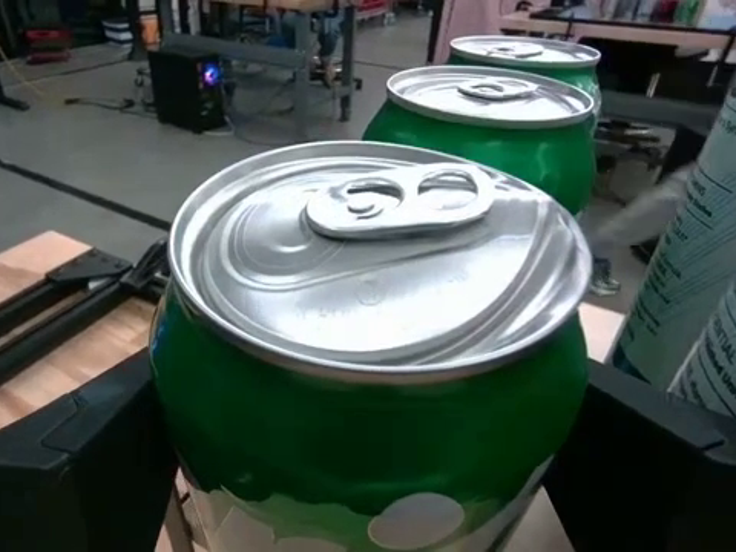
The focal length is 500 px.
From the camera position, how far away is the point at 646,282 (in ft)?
0.522

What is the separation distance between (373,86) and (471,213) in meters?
4.157

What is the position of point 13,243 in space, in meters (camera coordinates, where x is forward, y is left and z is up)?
(1.980, 1.520, 0.141)

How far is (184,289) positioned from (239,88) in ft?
12.116

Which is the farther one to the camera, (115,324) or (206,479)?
(115,324)

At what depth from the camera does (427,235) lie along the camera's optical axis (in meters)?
0.070

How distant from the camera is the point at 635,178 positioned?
2.637 m

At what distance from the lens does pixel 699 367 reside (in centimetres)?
8.9

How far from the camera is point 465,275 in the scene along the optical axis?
0.216 feet

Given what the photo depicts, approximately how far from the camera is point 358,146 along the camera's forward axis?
3.59 inches

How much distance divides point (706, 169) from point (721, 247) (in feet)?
0.064

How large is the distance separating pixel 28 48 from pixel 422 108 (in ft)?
16.451

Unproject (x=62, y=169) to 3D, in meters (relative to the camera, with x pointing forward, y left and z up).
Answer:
(2.575, 1.685, 0.588)

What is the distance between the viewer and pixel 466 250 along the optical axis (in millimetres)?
69

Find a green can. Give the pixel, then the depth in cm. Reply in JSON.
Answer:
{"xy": [374, 368], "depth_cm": 5.5}

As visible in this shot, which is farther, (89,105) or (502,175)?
(89,105)

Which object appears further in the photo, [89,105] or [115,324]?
[89,105]

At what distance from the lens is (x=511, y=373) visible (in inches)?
2.49
